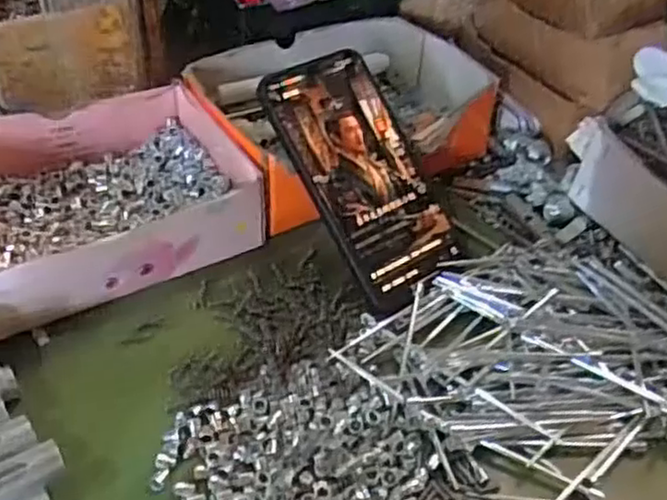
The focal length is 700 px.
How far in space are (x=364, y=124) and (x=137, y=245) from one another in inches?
6.22

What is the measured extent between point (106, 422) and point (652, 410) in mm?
280

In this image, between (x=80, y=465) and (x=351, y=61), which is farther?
(x=351, y=61)

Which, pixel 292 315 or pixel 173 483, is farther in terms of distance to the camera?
pixel 292 315

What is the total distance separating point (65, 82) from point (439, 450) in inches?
13.60

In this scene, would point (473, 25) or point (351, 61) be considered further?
point (473, 25)

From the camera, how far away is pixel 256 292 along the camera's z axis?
1.397ft

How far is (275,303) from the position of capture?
16.57 inches

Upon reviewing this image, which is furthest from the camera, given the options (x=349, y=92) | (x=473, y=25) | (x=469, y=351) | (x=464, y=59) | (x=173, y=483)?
(x=473, y=25)

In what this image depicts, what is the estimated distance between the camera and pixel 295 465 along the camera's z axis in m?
0.344

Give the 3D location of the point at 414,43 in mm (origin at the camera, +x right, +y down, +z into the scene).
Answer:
(64, -163, 557)

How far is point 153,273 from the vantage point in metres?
0.418

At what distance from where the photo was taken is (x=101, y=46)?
501 mm

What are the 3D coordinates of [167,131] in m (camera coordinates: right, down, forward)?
(-0.117, -0.084, 0.497)

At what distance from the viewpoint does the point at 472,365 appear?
0.377 m

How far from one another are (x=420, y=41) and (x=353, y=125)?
0.154 metres

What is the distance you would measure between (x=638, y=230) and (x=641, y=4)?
14.7 cm

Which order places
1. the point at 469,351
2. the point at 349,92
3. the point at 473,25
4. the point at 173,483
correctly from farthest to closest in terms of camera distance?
the point at 473,25
the point at 349,92
the point at 469,351
the point at 173,483

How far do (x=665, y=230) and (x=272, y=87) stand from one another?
0.271 meters

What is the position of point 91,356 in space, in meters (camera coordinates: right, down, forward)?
(-0.135, 0.059, 0.393)

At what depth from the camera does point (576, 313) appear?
418 millimetres

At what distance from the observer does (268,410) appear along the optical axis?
1.198 ft

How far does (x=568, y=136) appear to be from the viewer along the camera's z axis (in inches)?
20.29
